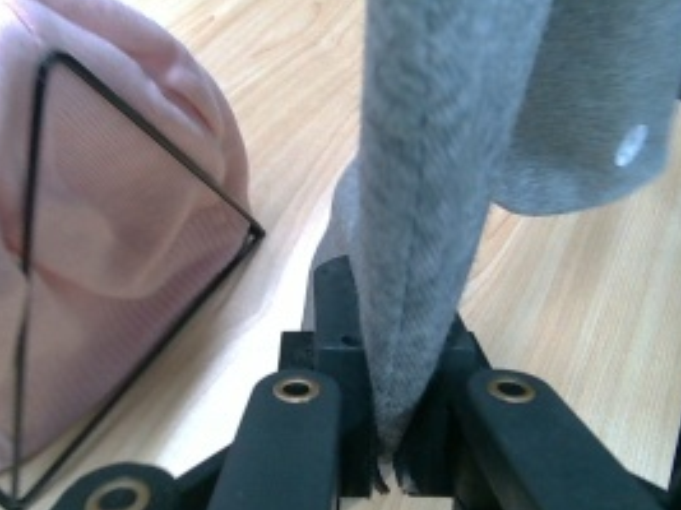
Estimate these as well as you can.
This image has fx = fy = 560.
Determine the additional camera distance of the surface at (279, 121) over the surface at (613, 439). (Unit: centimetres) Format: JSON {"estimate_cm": 10.7}
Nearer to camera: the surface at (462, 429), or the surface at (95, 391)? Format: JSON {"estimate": "surface at (462, 429)"}
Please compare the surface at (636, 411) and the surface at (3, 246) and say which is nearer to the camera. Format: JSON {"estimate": "surface at (3, 246)"}
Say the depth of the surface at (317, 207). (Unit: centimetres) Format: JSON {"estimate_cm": 35.9}
